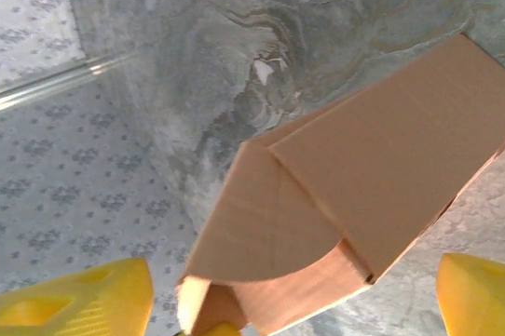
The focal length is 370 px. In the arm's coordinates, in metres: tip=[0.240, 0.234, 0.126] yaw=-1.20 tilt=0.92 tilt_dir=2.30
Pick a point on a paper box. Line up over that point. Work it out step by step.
Paper box: pixel (332, 194)
Spot straight below the gripper: (504, 105)
Gap right in the image ≈ -0.003 m
Gap up in the image ≈ 0.018 m (measured parallel to the ground, though from here the point appears below the landing spot)
Image right, in the arm's axes = (cos(yaw), sin(yaw)) = (cos(-1.20), sin(-1.20)) = (0.362, -0.932)
Image up, in the arm's axes = (-sin(yaw), cos(yaw)) = (0.932, 0.362)
Move = gap right × image right + gap up × image up = -0.003 × (0.362, -0.932) + 0.018 × (0.932, 0.362) = (0.016, 0.009) m
New position = tip + move = (0.240, 0.234) + (0.016, 0.009) = (0.256, 0.243) m
Length of the move = √(0.016² + 0.009²) = 0.018 m
Already lined up (within 0.02 m)? 0.018 < 0.02, so yes
